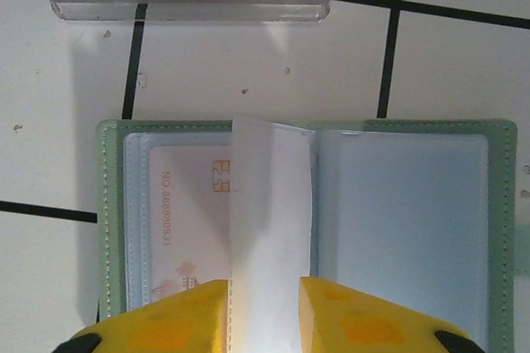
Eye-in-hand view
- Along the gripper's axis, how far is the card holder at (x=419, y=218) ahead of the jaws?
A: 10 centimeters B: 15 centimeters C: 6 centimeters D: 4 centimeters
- D
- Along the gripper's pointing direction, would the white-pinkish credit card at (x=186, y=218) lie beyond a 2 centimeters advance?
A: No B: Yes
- B
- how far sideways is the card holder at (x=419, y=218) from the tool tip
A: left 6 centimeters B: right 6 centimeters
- B
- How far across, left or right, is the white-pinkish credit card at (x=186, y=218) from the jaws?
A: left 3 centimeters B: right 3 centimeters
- A
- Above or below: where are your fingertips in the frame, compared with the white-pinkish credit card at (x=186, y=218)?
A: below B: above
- A
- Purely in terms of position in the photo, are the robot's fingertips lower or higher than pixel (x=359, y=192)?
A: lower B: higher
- A
